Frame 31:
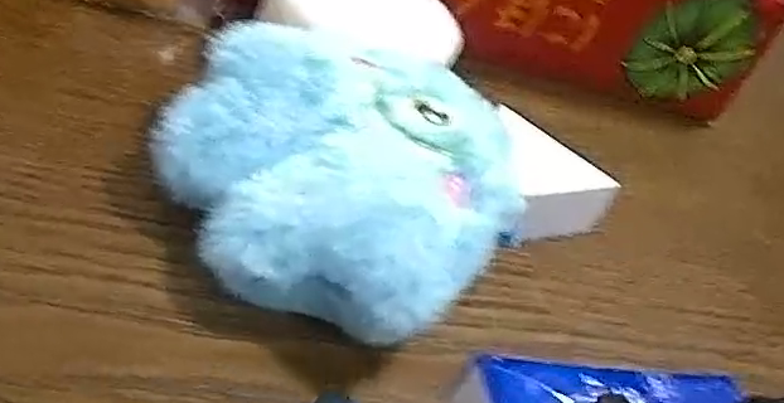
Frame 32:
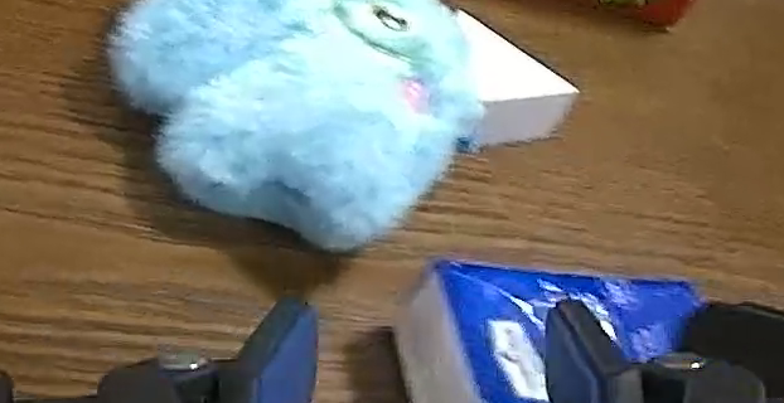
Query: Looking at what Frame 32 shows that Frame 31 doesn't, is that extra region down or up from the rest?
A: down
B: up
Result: A
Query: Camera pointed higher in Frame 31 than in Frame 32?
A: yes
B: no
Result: A
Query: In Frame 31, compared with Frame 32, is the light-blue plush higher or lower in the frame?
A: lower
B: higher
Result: A
